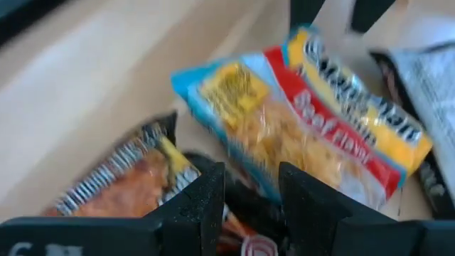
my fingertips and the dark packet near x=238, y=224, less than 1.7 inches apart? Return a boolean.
true
